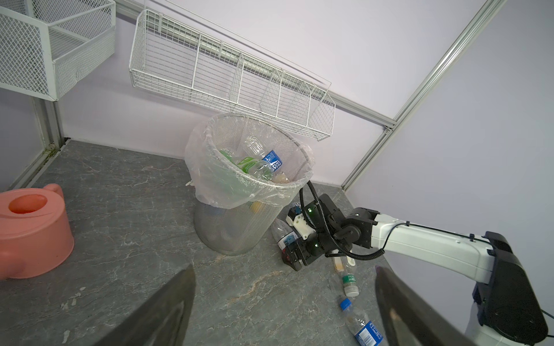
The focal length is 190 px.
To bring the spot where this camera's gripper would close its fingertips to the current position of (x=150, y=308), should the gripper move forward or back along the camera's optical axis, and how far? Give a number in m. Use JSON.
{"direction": "back", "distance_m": 0.027}

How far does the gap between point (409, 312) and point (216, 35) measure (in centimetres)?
64.7

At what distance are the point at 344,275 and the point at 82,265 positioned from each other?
68.0 cm

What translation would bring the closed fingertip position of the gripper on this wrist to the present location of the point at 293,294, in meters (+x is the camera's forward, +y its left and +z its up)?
(0.435, -0.039, -0.266)

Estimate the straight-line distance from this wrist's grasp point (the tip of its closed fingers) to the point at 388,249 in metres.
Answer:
0.372

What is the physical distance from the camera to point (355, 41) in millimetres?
639

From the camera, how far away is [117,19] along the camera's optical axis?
18.20 inches

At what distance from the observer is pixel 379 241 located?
38.8 centimetres

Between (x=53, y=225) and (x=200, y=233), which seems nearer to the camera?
(x=53, y=225)

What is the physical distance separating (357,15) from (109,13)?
64.6 centimetres

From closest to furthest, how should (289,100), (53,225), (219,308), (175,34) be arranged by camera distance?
(53,225)
(219,308)
(175,34)
(289,100)

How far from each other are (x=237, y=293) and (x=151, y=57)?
61.6cm

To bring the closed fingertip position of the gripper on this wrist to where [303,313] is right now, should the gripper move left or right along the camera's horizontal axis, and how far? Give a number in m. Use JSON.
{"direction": "right", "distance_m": 0.061}

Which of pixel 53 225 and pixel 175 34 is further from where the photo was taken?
pixel 175 34

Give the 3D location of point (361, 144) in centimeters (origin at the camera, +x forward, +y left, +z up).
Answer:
(95.7, -40.5, 12.1)

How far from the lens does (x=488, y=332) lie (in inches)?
12.08

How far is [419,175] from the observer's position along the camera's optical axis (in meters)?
0.792

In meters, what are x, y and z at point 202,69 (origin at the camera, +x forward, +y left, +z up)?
(0.575, 0.227, 0.280)

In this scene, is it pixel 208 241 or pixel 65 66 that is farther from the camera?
pixel 208 241

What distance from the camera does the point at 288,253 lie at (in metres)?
0.528

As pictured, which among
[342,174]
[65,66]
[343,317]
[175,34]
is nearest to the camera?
[65,66]

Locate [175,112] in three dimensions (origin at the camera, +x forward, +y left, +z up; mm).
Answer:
(631, 336, 177)

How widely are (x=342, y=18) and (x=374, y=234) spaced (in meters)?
0.583

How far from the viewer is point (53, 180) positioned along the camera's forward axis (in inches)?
18.65

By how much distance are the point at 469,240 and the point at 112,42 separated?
2.675 feet

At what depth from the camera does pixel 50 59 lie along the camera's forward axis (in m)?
0.260

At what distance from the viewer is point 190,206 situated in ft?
1.925
